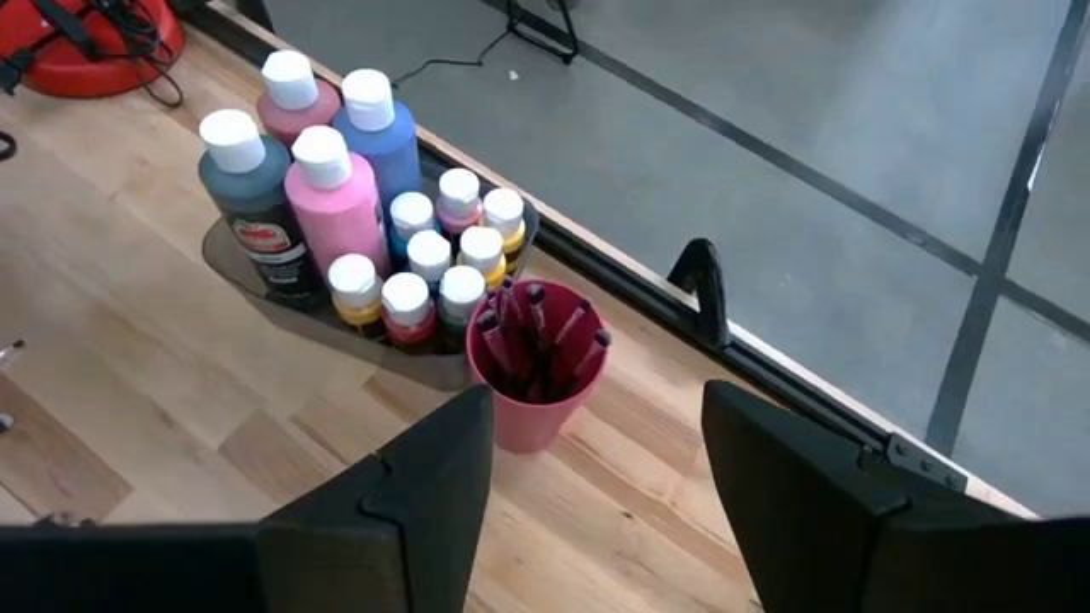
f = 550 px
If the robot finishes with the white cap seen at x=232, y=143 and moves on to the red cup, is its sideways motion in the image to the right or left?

right

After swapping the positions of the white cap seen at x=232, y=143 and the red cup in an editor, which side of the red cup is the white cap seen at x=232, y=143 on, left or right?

right

